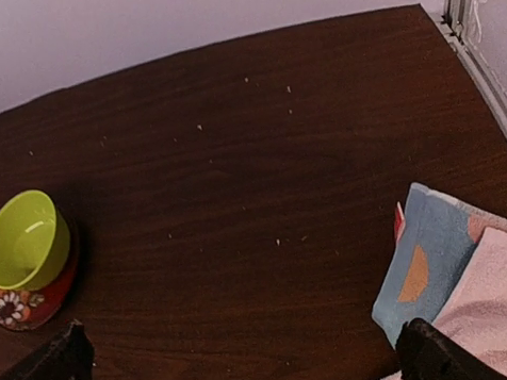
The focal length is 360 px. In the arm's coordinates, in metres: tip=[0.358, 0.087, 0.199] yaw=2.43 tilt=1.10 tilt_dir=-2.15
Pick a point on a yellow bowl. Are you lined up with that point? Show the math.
Yellow bowl: at (26, 250)
Spot straight below the gripper: (310, 376)
Error right in the picture ≈ -0.296 m
Error up in the picture ≈ 0.118 m
Picture right, in the arm's axes = (cos(yaw), sin(yaw)) = (cos(2.43), sin(2.43)) = (-0.757, 0.653)
Picture up, in the arm's axes = (-sin(yaw), cos(yaw)) = (-0.653, -0.757)
Move = error right × picture right + error up × picture up = -0.296 × (-0.757, 0.653) + 0.118 × (-0.653, -0.757) = (0.147, -0.283) m
New position = tip + move = (0.358, 0.087) + (0.147, -0.283) = (0.505, -0.196) m
Length of the move = √(0.147² + (-0.283)²) = 0.319 m
Lined up (within 0.02 m)? 0.319 ≥ 0.02, so no
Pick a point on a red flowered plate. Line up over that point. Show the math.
Red flowered plate: at (20, 311)
Spot straight below the gripper: (310, 376)
Error right in the picture ≈ -0.300 m
Error up in the picture ≈ 0.051 m
Picture right, in the arm's axes = (cos(yaw), sin(yaw)) = (cos(2.43), sin(2.43)) = (-0.757, 0.653)
Picture up, in the arm's axes = (-sin(yaw), cos(yaw)) = (-0.653, -0.757)
Move = error right × picture right + error up × picture up = -0.300 × (-0.757, 0.653) + 0.051 × (-0.653, -0.757) = (0.194, -0.235) m
New position = tip + move = (0.358, 0.087) + (0.194, -0.235) = (0.552, -0.148) m
Length of the move = √(0.194² + (-0.235)²) = 0.305 m
Already lined up (within 0.02 m)? 0.305 ≥ 0.02, so no
